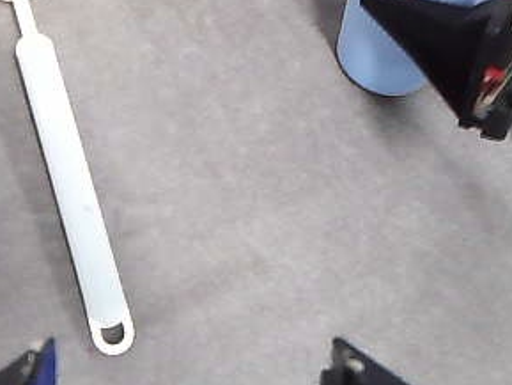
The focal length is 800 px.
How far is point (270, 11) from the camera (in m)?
0.481
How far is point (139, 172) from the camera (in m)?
0.415
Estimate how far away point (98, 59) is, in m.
0.440
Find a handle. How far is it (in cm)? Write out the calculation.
Pixel: (98, 275)
Edge pixels: (30, 32), (118, 353)
Apparent size = sqrt((118 - 30)^2 + (353 - 32)^2) = 333 px
Physical size ≈ 16.8 cm
Depth = focal length * physical size / apparent size = 800 * 16.8 / 333 = 40.4 cm
